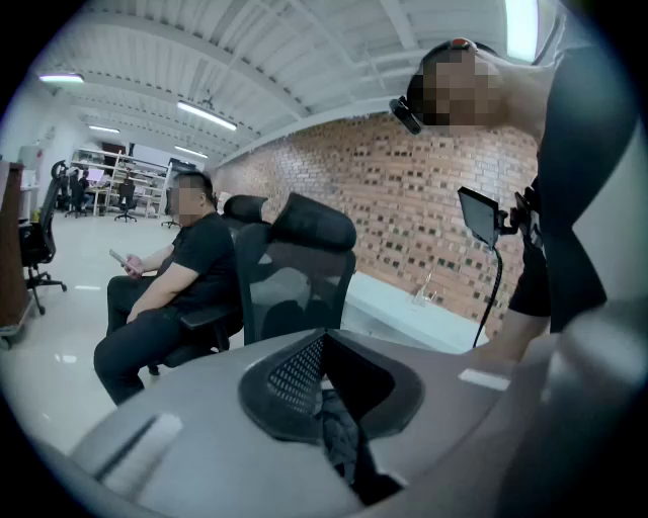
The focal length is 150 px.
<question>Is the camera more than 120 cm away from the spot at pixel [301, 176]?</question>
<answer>yes</answer>
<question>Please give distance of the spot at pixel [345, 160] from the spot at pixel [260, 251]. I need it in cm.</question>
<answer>approx. 140.0 cm</answer>
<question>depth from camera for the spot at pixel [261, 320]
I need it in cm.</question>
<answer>approx. 51.5 cm</answer>
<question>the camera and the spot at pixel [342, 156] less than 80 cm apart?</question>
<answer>no</answer>
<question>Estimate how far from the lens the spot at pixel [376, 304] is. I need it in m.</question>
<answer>approx. 0.730 m</answer>
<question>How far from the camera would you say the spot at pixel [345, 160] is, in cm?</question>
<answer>approx. 139.2 cm</answer>
